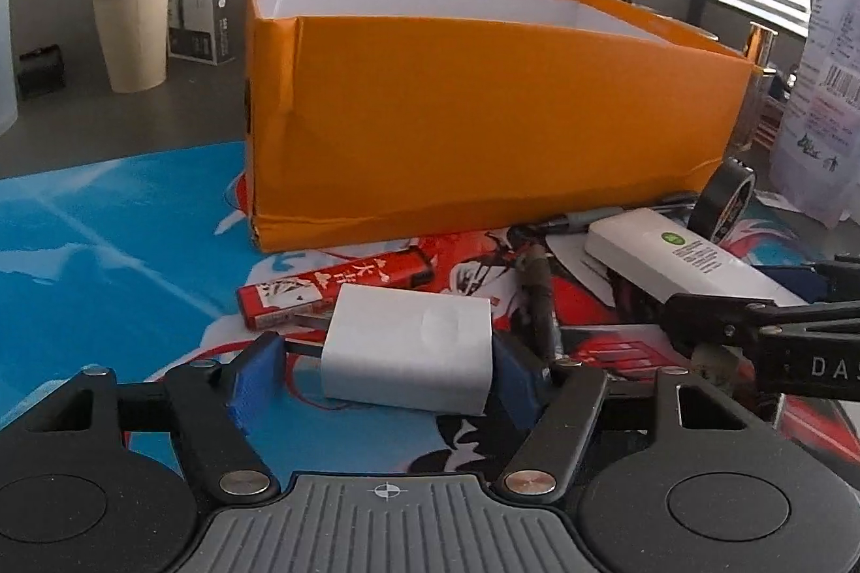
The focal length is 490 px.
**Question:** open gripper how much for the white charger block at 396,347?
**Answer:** 0.049 m.

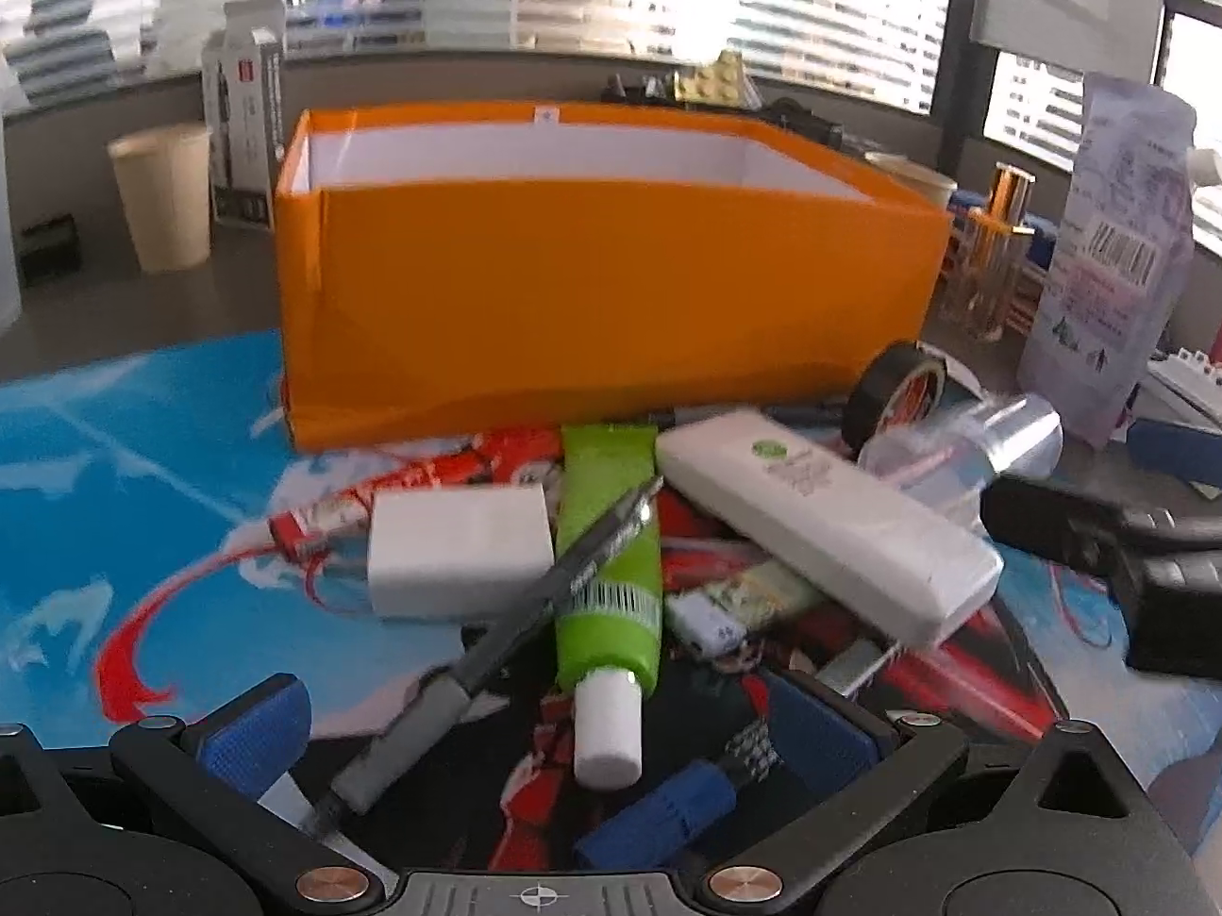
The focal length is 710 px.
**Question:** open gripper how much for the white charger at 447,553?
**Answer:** 0.052 m.

